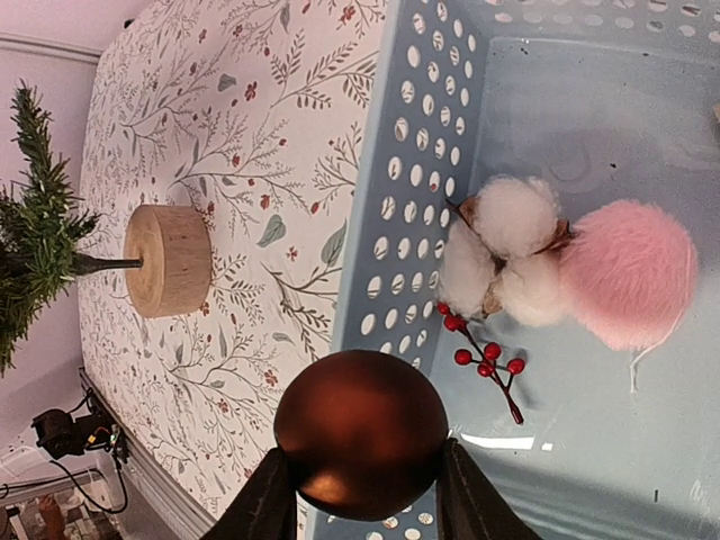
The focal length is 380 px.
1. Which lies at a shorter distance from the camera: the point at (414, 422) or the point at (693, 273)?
The point at (414, 422)
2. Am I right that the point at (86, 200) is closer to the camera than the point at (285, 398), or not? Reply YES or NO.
NO
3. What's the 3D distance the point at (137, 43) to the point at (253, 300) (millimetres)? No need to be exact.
~497 mm
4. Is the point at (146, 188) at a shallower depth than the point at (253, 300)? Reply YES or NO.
NO
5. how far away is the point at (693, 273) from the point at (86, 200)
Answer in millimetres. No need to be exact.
~846 mm
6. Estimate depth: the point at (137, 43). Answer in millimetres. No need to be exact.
~464 mm
